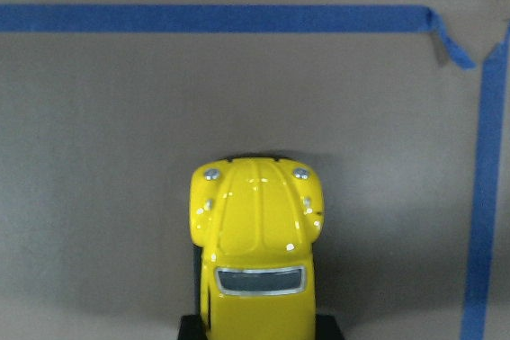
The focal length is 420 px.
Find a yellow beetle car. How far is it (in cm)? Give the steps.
Location: (255, 257)
Edges: (200, 279), (314, 279)
Size in pixels = 314 - 200 = 114 px
Physical size ≈ 3.9 cm
Depth = focal length · physical size / size in pixels = 420 · 3.9 / 114 = 14.4 cm
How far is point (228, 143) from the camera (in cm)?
16.8
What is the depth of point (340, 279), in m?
0.178
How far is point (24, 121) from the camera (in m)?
0.165
